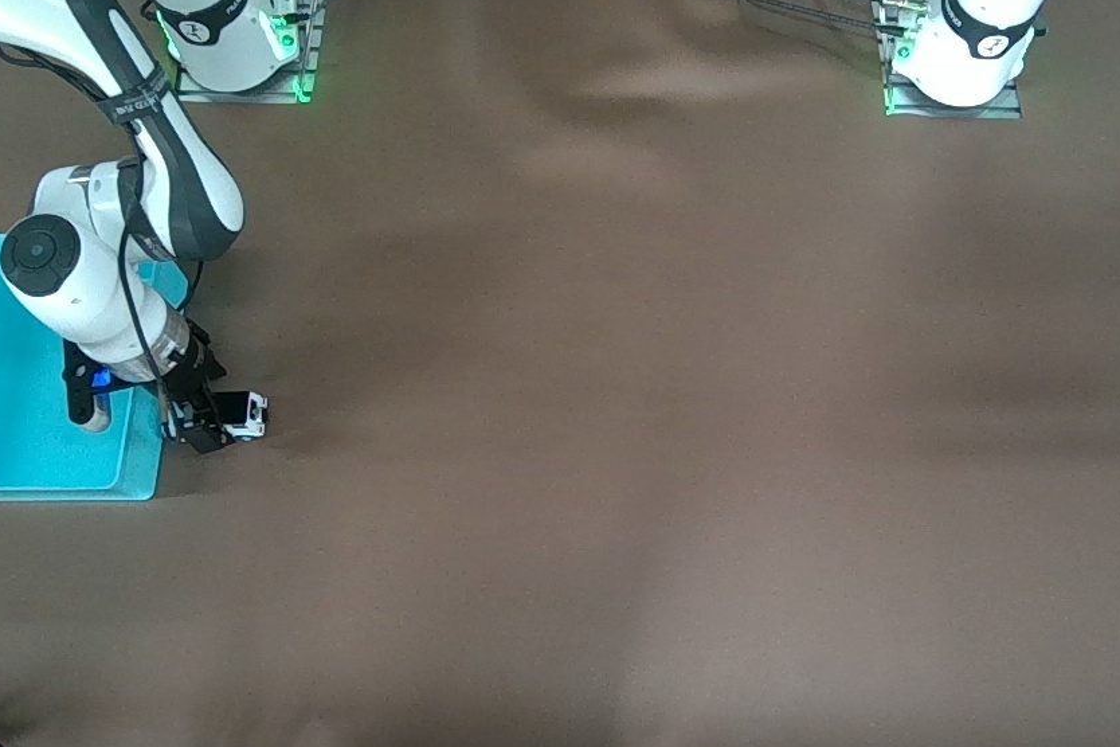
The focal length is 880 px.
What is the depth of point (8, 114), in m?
1.251
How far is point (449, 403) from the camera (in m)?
1.107
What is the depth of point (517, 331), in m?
1.140
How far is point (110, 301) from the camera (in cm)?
76.3
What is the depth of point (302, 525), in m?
1.055
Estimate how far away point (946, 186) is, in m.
1.201
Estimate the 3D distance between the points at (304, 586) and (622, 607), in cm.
37.6
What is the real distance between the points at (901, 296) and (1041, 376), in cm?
20.0
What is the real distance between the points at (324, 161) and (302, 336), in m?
0.263
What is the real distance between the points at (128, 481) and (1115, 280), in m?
1.265
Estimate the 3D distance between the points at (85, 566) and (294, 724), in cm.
32.1
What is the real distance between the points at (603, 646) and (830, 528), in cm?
30.7
